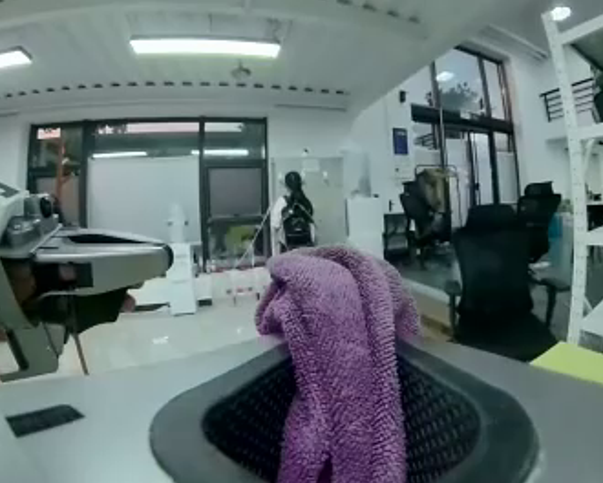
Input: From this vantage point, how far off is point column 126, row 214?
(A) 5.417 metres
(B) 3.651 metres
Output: (B) 3.651 metres
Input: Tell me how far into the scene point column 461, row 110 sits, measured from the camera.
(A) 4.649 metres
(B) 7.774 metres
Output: (A) 4.649 metres
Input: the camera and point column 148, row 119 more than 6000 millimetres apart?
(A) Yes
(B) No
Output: (B) No
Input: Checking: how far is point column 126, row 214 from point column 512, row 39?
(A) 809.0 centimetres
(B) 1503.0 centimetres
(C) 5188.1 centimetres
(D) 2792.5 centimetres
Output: (A) 809.0 centimetres
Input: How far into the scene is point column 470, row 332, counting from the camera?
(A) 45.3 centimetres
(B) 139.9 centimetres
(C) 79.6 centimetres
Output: (B) 139.9 centimetres
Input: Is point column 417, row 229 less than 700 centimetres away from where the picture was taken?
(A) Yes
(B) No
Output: (A) Yes
